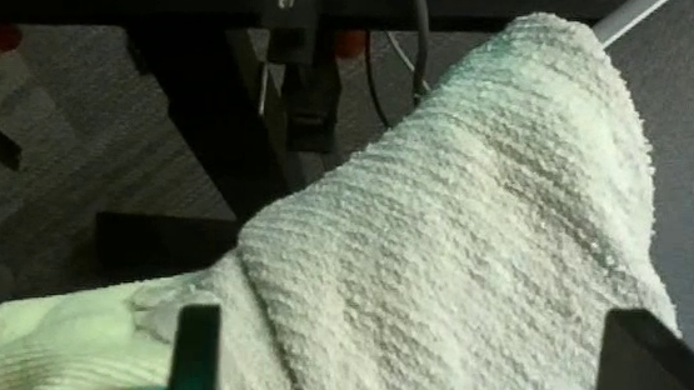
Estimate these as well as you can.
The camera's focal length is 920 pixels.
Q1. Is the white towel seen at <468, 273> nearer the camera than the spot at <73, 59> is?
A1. Yes

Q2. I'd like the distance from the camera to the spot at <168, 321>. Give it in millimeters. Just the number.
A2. 255

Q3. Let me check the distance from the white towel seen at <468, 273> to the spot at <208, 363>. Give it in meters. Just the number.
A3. 0.137

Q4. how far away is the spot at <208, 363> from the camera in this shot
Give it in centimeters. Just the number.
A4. 13.7

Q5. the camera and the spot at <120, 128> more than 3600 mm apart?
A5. No

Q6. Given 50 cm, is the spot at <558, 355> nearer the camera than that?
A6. Yes

